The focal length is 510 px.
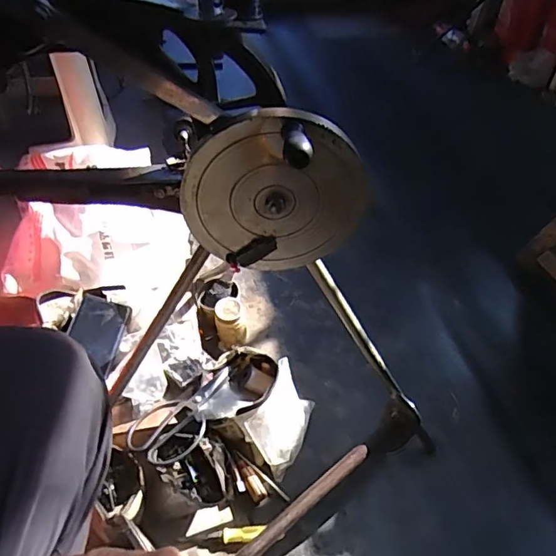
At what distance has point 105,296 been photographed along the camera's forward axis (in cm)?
73.7

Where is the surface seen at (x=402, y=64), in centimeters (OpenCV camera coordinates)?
(38.7, -66.0, 156.4)

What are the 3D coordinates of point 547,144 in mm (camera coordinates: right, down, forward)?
(714, -354, 1339)

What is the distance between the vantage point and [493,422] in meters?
0.820

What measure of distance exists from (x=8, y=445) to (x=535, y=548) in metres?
0.670

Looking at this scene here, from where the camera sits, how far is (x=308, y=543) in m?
0.657

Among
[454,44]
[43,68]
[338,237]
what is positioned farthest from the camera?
[454,44]

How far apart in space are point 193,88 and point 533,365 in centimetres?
82.4

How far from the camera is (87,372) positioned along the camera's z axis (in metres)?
0.379

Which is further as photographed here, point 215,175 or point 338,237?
point 338,237

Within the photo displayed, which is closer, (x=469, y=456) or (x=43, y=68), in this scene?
(x=469, y=456)

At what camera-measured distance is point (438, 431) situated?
30.77 inches

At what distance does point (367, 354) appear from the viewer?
62.7 centimetres

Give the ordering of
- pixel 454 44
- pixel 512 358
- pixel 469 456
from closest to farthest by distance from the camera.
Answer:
pixel 469 456 < pixel 512 358 < pixel 454 44

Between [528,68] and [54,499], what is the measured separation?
1.560 metres

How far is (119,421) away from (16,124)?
903 millimetres

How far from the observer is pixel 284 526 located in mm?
601

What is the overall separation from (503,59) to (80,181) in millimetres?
1421

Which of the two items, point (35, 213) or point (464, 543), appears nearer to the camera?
point (464, 543)

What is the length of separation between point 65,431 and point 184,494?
12.72 inches

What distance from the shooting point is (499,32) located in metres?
1.474

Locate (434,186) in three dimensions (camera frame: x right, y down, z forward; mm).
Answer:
(344, -200, 1111)

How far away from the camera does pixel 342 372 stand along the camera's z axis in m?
0.833
